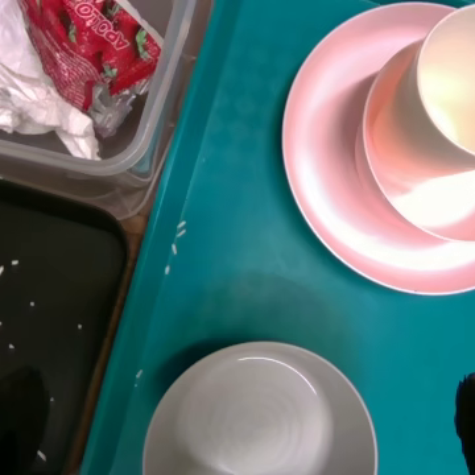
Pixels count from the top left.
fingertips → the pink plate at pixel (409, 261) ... 7.9 inches.
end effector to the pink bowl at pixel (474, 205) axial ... 7.5 inches.
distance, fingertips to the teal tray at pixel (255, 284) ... 6.9 inches.
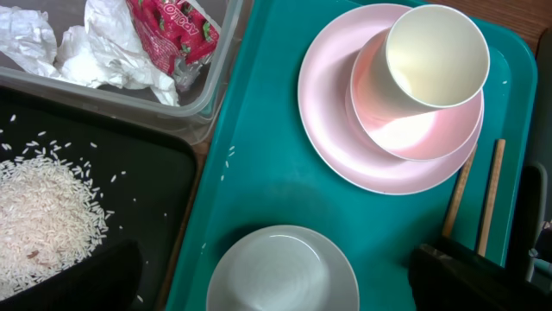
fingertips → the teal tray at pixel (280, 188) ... 6.9 inches.
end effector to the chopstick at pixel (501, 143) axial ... 7.8 inches.
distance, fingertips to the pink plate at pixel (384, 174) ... 8.1 inches.
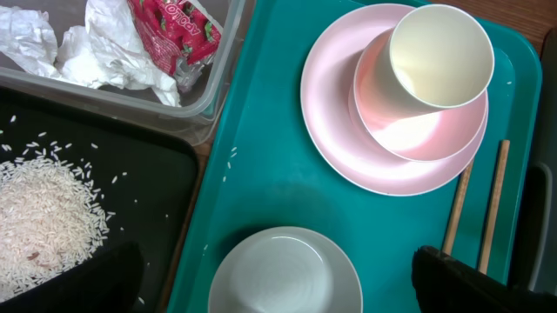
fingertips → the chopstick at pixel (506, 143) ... 12.3 inches.
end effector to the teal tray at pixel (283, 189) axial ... 6.2 inches.
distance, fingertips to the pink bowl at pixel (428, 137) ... 9.6 inches.
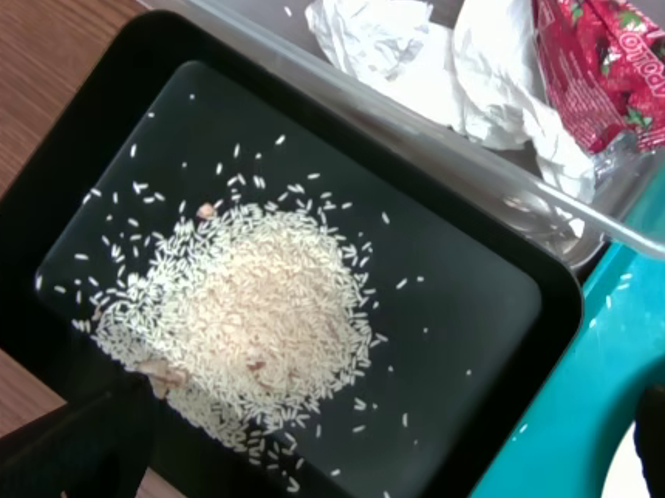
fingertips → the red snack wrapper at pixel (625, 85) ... 6.9 inches.
